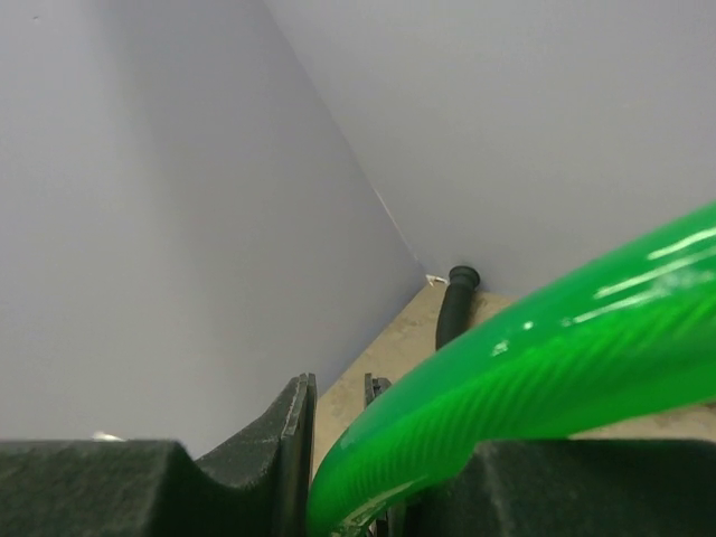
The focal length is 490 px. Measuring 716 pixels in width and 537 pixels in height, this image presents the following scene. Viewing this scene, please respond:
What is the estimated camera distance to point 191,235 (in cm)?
73.7

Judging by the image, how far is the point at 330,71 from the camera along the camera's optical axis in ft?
2.475

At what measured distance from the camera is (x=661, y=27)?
1.297ft

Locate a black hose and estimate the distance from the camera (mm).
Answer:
(453, 302), 808 mm

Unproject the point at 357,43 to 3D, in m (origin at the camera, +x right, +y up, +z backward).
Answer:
(-0.001, 0.307, -0.664)

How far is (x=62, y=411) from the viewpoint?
2.206ft

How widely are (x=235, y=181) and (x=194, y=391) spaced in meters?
0.341

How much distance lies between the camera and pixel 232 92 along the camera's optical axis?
740 millimetres

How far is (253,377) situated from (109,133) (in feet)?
1.436

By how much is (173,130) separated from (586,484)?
761 mm

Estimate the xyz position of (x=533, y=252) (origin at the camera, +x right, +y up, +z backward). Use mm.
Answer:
(251, 23, -701)

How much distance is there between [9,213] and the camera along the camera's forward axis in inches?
24.00

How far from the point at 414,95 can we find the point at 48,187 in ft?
1.645

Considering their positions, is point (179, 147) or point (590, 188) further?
point (179, 147)

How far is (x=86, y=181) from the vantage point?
652 millimetres

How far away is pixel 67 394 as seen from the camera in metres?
0.673

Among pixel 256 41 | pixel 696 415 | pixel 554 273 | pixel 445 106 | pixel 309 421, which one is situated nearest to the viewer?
pixel 309 421

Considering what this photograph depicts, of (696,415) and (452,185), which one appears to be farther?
(452,185)
